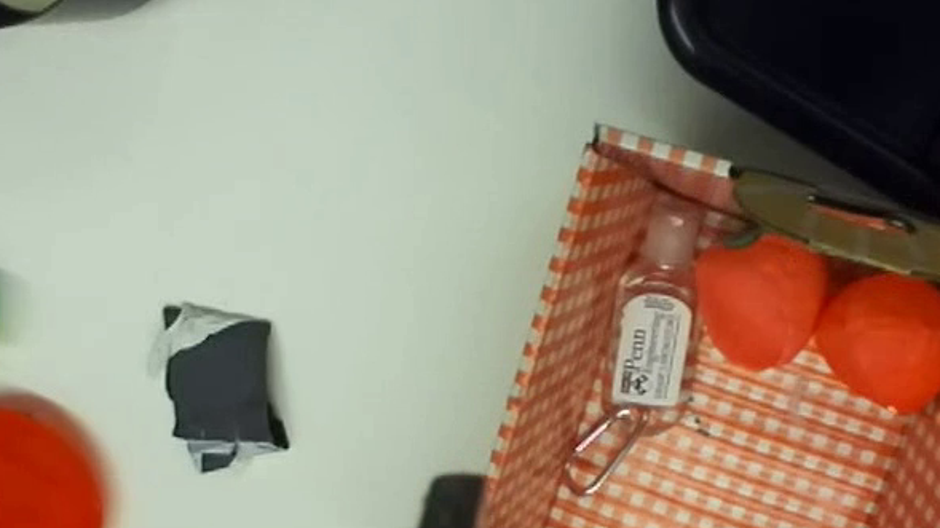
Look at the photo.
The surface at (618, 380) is 2.1 cm above the table.
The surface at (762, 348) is 5.0 cm above the table.
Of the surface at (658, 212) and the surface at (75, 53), the surface at (658, 212) is higher.
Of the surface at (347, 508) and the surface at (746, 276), the surface at (347, 508) is lower.
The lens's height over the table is 47.6 cm.
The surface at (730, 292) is 5.1 cm above the table.
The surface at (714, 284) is 4.9 cm above the table.
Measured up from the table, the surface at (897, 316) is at 5.7 cm.
